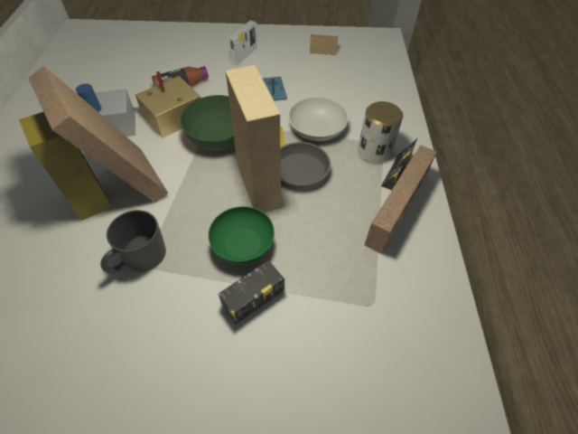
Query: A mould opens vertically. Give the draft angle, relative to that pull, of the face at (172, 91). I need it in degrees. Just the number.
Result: 90
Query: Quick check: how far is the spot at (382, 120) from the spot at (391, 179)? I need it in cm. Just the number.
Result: 11.5
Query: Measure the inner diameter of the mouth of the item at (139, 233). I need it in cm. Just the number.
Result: 7.7
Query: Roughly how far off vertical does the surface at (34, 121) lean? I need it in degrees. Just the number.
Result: 90
